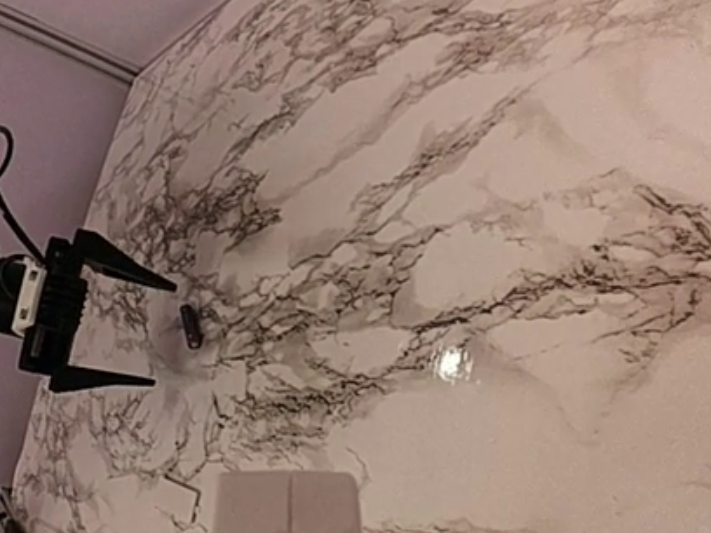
**So how far is the surface at (58, 404) from the surface at (527, 293)? Round it.**
I get 63 cm.

**So how far away from us is the surface at (673, 401) in this picture? Round it.**
Close to 19 cm.

**What is the distance between the camera and the surface at (323, 401)? Round it.**
It's about 33 cm away.

**Depth estimate for the surface at (678, 478), please. Round it.**
Depth: 18 cm.

**Quick one: the surface at (216, 58) nearer the lens than the surface at (527, 293)?**
no

**Say whether the surface at (58, 404) is located less than 160 cm from the camera that shot this.**
yes

**Can you tell how far the surface at (680, 274) is from the camera? Round it.**
I'd say 20 cm.

